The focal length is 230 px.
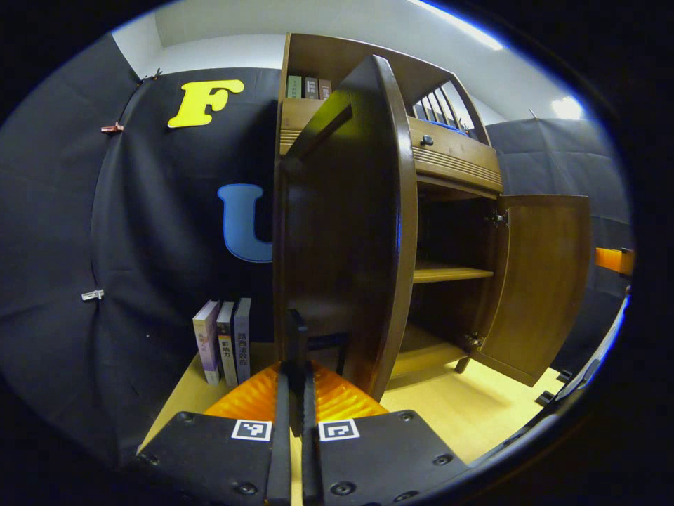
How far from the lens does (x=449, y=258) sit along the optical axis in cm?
68.3

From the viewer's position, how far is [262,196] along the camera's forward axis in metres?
0.690

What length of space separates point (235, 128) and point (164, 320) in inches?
33.84

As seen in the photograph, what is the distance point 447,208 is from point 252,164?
68.5cm

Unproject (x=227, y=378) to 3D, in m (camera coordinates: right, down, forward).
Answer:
(-0.276, 0.386, 0.459)

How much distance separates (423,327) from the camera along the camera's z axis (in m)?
0.759

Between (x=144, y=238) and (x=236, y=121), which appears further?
(x=236, y=121)

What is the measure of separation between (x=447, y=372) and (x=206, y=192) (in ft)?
3.459

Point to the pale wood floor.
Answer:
(465, 407)

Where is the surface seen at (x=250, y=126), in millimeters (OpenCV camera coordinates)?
(-289, -526, 650)

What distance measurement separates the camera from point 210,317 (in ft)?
1.508

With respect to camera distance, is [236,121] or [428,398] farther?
[236,121]

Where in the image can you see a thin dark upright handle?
(296, 327)

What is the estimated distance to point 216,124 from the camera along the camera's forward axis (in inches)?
23.74

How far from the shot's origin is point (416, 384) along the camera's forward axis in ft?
1.757

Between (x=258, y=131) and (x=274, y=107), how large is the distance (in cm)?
14.8

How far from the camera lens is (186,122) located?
554mm

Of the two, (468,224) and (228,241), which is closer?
(468,224)

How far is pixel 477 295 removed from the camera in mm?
562
